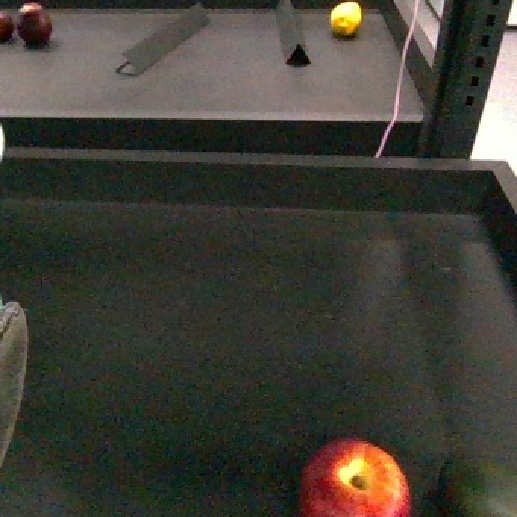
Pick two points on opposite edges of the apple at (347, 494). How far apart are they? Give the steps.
Actual size ≈ 7.9 cm
Edge pixels: (299, 494), (410, 494)
Apparent size = 410 - 299 = 111 px
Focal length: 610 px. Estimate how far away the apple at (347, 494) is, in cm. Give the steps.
Depth = focal length · actual size / apparent size = 610 · 7.9 / 111 = 43.4 cm
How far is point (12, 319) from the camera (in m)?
0.093
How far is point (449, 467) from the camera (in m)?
0.456
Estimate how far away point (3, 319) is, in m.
0.091
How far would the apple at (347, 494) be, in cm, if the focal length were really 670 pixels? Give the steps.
Depth = focal length · actual size / apparent size = 670 · 7.9 / 111 = 47.7 cm
